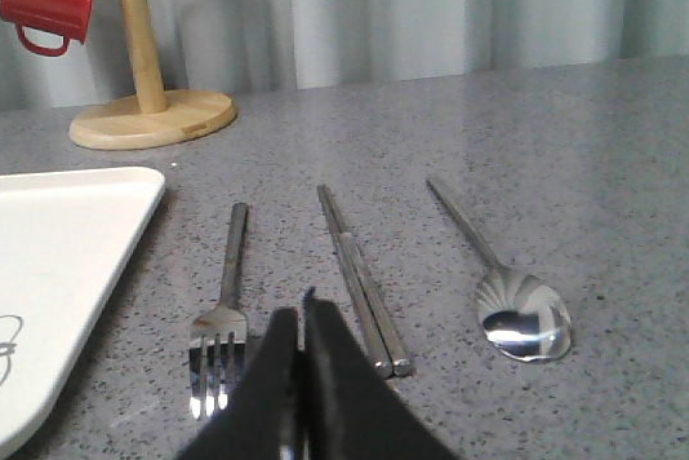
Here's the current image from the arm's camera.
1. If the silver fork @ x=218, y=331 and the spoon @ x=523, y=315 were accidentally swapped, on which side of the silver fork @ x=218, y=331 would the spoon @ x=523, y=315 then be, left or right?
left
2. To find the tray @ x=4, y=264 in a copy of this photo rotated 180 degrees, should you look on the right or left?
right
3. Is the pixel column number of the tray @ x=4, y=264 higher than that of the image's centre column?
no
